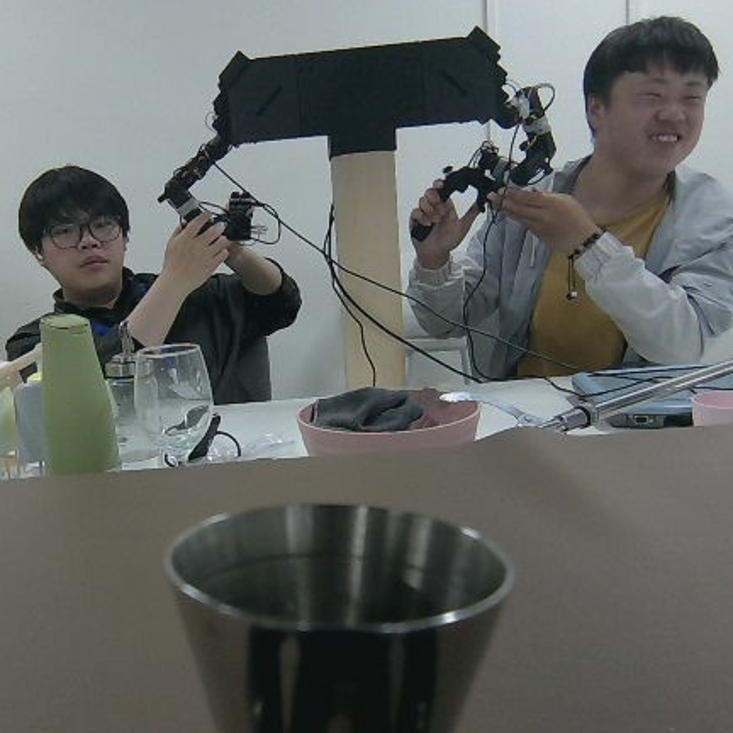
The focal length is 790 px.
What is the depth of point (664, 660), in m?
0.348
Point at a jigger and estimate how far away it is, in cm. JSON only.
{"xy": [360, 732], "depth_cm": 15.5}
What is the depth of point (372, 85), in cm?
117.9
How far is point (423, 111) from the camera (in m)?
1.186
